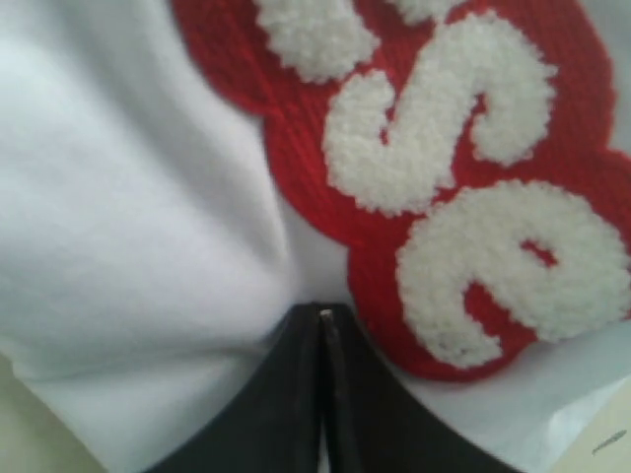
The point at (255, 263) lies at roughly 105mm from the camera.
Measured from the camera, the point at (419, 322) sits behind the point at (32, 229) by 21mm.
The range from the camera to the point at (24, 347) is 95mm.
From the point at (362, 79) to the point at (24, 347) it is 83mm.
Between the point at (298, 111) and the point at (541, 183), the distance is 53mm.
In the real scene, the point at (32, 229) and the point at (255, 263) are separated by 42mm, point to point.
